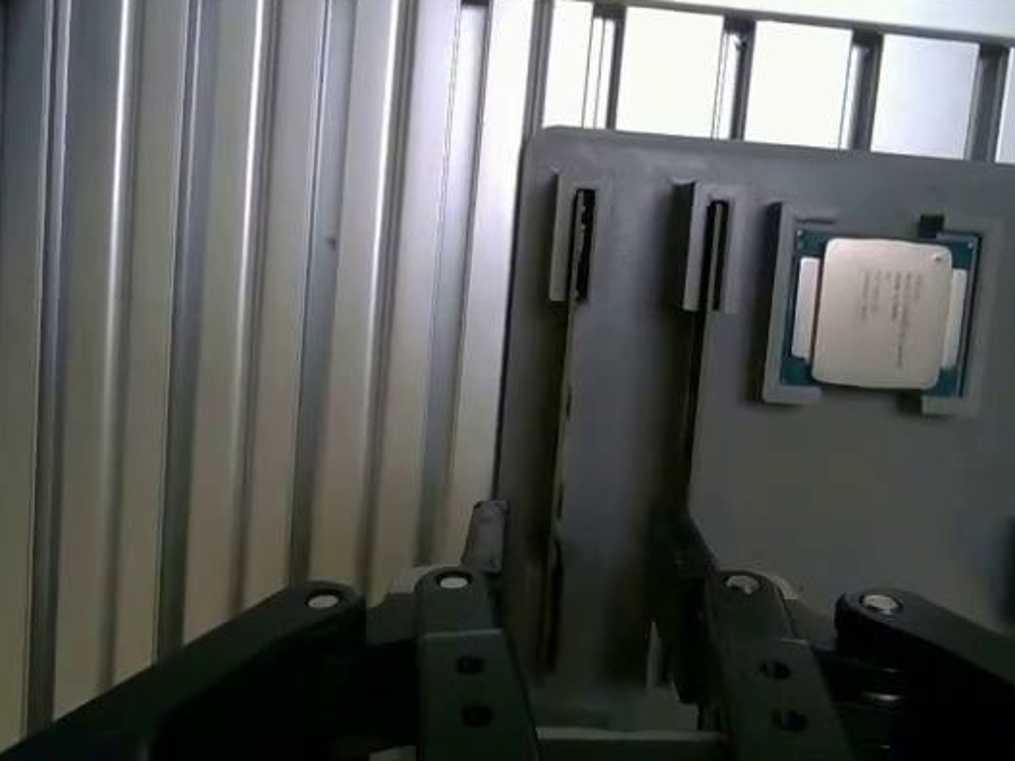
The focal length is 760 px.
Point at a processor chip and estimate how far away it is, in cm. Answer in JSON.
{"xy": [886, 289], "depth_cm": 21.2}
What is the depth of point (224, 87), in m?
0.23
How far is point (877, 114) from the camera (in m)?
0.23
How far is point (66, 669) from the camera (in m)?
0.24
